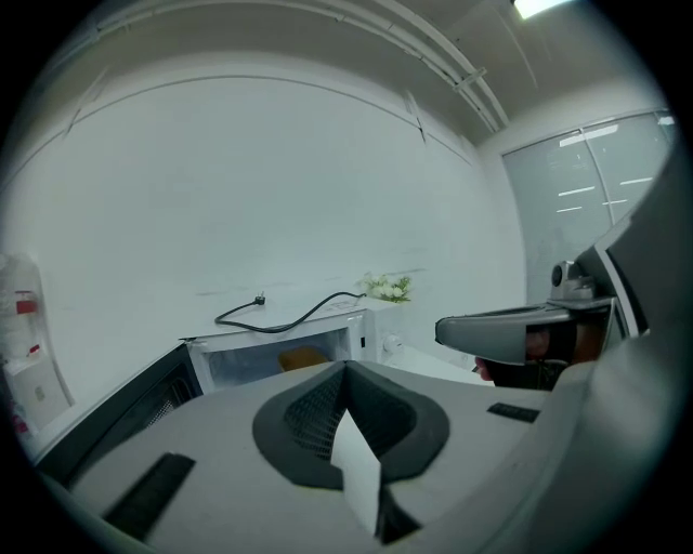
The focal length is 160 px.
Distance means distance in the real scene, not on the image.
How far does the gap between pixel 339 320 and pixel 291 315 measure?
11.3cm

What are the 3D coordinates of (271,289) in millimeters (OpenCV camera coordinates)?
(-265, 45, 537)

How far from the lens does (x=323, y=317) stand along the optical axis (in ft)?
0.985

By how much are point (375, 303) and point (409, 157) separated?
1.018 m

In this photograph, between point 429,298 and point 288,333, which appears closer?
point 288,333

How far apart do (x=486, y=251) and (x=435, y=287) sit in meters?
1.001

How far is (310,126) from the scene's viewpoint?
0.601 metres

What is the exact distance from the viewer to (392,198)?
0.783 meters

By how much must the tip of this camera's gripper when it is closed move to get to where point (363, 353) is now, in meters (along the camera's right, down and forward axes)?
(0.027, 0.118, 0.232)

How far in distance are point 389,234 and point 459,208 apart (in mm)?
848

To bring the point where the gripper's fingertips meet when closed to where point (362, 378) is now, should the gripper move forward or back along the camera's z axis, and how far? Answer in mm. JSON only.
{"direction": "back", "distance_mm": 25}

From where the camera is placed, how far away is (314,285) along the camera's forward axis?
604 mm

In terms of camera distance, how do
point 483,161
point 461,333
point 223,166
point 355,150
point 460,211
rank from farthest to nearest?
1. point 483,161
2. point 460,211
3. point 355,150
4. point 223,166
5. point 461,333

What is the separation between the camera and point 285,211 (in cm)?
56.2

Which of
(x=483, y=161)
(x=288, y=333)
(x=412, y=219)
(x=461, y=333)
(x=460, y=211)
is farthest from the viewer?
(x=483, y=161)

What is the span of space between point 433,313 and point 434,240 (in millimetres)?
443

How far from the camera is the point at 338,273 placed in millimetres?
645

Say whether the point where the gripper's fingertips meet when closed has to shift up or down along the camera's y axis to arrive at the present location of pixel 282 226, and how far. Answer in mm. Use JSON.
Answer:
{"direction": "up", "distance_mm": 235}

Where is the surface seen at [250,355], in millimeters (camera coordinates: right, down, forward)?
(-321, 263, 466)

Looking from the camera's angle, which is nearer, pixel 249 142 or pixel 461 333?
pixel 461 333

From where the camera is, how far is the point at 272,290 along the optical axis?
538 mm

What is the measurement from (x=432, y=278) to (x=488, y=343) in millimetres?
899

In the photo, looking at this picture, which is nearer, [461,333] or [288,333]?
[461,333]

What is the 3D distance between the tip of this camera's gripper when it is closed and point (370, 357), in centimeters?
25.8

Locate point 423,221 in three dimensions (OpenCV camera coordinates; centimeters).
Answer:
(45.0, -32.6, 88.5)

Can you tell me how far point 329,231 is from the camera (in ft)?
2.081

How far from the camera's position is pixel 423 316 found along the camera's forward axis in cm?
86.2
